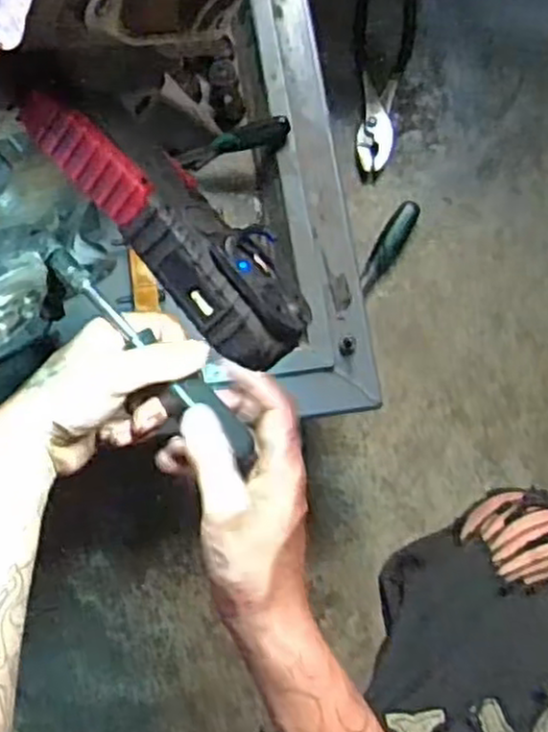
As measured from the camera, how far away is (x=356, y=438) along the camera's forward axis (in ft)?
2.52

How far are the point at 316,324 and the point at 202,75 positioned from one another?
254 millimetres

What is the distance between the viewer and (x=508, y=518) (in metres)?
0.48

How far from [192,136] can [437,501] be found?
42.8 centimetres

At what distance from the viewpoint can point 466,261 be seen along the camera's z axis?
2.606 feet

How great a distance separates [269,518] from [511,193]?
546mm

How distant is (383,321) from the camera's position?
0.78m

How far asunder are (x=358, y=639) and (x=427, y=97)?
577 millimetres

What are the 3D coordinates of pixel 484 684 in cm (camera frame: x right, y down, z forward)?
(12.0, 18.1, 45.0)

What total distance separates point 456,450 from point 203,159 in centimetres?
38.4

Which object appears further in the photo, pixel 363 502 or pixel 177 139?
pixel 363 502

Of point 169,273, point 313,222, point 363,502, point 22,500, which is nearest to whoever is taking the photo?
point 169,273

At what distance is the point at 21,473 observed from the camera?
1.357 feet

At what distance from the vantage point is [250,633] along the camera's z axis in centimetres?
39.4

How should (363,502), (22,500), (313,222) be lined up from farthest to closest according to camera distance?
(363,502) > (313,222) > (22,500)

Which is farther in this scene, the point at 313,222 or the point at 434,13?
the point at 434,13

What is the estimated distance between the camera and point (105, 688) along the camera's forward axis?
739 mm

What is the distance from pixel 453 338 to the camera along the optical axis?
0.78 m

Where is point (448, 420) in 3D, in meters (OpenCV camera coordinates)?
(0.177, 0.053, 0.771)

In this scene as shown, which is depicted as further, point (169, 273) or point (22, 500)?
point (22, 500)

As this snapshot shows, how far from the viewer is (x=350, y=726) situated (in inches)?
15.34

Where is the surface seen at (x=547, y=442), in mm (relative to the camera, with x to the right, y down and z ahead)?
(276, 75, 774)

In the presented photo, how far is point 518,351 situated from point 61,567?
511mm
